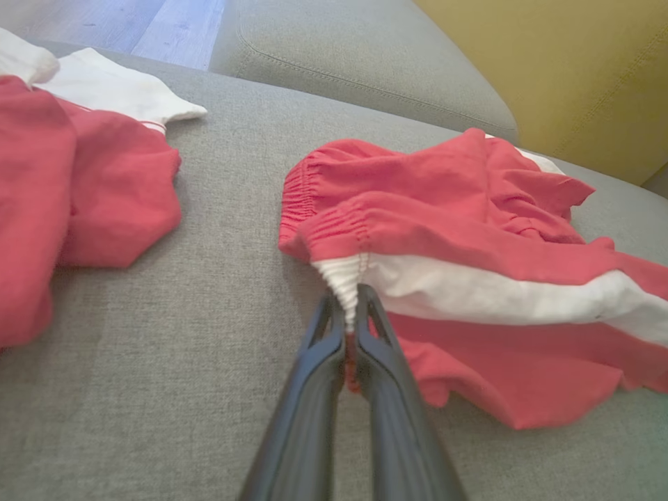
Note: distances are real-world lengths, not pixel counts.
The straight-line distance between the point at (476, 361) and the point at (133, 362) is 5.6 in.
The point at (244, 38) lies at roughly 20.1 in from the camera.
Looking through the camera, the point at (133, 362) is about 5.2 in away.
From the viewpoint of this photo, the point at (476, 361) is 5.6 in away.
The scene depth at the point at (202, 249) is 6.9 in.
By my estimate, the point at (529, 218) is 9.0 in from the camera.
